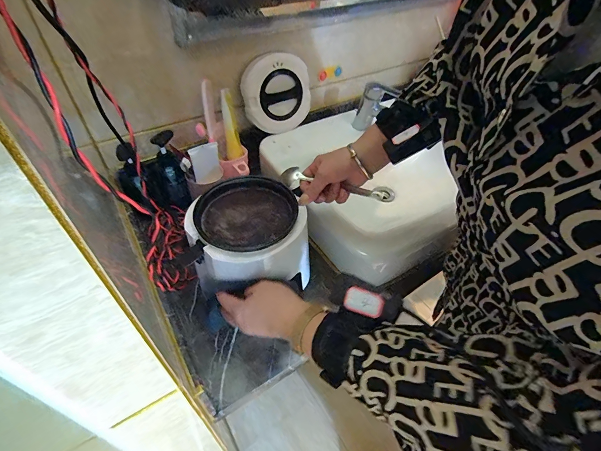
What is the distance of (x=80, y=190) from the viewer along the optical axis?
0.609m

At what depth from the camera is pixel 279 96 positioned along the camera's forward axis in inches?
29.18

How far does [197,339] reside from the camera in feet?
1.756

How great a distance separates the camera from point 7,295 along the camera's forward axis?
0.540 feet

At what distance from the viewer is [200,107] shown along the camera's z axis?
707 mm

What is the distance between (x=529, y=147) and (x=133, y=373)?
1.100 ft

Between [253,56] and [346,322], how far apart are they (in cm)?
61.1

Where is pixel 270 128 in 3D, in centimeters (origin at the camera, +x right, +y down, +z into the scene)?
(-7.2, -23.0, 77.1)

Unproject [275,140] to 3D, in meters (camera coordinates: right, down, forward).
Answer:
(-0.060, -0.205, 0.783)

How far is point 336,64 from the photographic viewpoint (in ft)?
2.726

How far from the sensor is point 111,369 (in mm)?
246

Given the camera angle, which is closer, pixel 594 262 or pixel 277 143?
pixel 594 262

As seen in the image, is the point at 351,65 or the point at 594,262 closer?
the point at 594,262

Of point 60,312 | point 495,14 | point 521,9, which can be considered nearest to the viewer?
point 60,312

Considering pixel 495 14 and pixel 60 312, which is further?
pixel 495 14

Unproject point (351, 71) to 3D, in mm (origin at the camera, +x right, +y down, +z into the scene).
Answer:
(136, -412, 868)

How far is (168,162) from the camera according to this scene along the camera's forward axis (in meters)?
0.677

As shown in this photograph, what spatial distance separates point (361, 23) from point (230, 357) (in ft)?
2.634

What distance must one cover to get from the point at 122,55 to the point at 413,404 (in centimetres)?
68.2

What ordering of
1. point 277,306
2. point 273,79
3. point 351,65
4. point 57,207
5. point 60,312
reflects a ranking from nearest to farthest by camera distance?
point 57,207 → point 60,312 → point 277,306 → point 273,79 → point 351,65

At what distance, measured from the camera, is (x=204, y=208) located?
1.640ft

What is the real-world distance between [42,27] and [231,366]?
1.900 feet

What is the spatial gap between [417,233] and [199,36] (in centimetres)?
54.7
